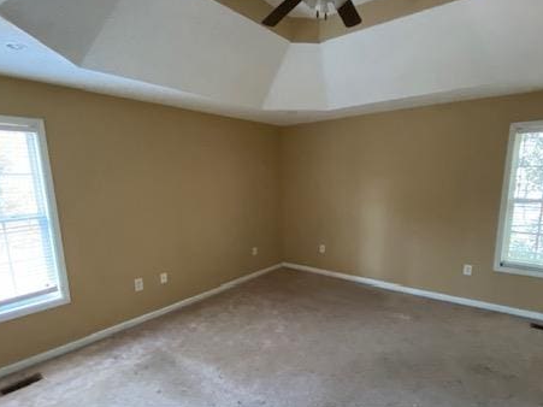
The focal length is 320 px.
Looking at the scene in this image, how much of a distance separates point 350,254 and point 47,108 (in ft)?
12.3

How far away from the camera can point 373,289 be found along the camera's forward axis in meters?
4.10

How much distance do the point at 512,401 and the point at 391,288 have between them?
2.15 meters

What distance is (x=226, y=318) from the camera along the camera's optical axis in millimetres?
3322

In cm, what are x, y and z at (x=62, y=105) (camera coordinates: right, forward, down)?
(-173, 278, -79)

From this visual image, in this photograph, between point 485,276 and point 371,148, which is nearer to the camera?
point 485,276

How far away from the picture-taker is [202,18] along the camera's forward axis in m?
2.39

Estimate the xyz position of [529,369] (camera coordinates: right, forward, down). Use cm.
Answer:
(201, 230, 129)

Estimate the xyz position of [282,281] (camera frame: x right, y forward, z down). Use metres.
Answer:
(0.16, 4.54, 1.16)

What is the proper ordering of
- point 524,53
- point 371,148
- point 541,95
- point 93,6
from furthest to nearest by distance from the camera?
point 371,148 > point 541,95 > point 524,53 > point 93,6

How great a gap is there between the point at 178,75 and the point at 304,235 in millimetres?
3062

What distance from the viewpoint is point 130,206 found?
3.21 metres

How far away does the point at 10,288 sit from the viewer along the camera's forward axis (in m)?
2.53

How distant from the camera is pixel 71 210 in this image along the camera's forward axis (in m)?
2.82

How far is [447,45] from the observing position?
2.61m

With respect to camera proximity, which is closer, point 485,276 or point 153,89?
point 153,89

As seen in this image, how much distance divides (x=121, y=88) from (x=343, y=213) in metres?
3.08

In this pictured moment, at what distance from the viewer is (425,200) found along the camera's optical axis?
3.83 meters

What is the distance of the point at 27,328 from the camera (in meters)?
2.53

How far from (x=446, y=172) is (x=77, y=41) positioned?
364 cm

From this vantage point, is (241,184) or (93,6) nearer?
(93,6)

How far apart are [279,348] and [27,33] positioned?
272cm

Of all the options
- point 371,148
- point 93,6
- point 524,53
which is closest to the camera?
point 93,6
